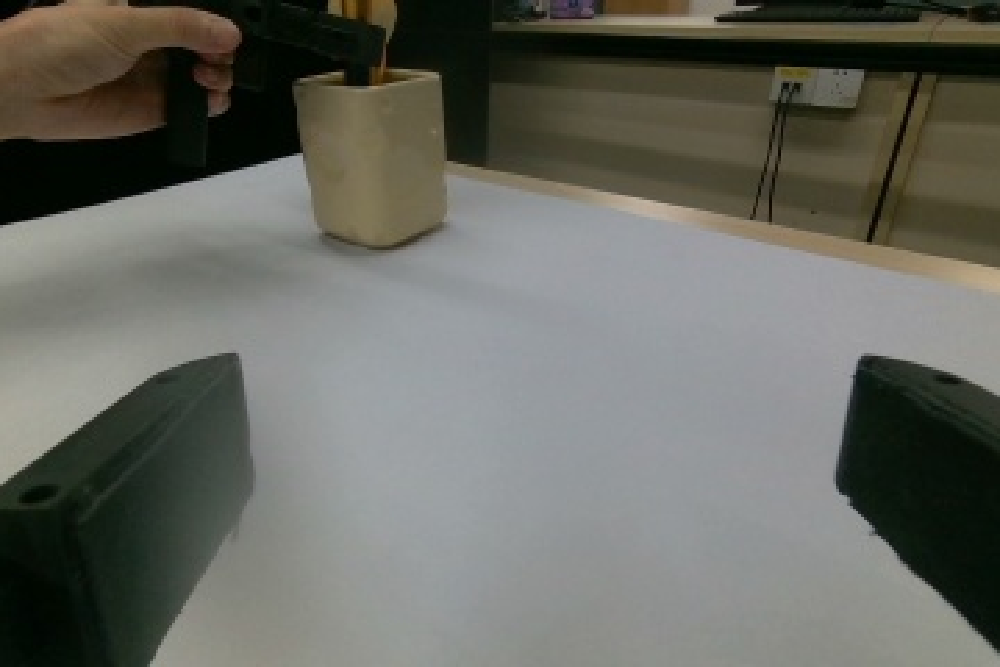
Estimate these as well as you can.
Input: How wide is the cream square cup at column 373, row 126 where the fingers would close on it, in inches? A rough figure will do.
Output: 4 inches.
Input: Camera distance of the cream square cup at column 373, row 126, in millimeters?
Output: 379 millimeters.
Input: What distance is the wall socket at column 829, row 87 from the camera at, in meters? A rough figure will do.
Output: 1.23 meters.
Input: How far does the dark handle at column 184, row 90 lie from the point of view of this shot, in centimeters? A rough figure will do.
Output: 35 centimeters.
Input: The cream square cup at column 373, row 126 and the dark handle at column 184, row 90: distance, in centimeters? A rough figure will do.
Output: 11 centimeters.
